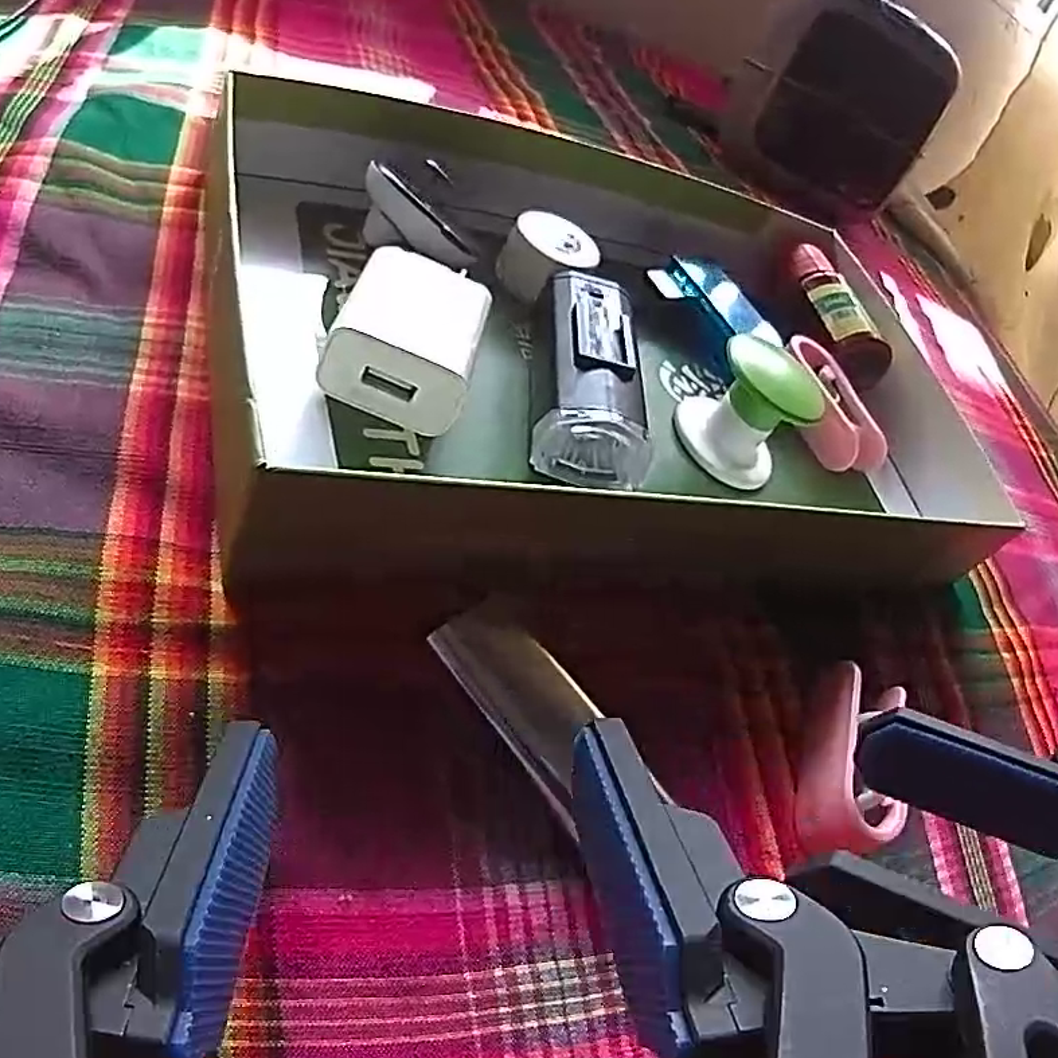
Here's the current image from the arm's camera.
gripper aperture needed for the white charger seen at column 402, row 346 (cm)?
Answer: 3.2 centimeters.
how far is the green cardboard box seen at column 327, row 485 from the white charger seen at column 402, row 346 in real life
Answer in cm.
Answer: 5.6 centimeters.
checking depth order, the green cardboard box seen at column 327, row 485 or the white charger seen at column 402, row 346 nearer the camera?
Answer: The green cardboard box.
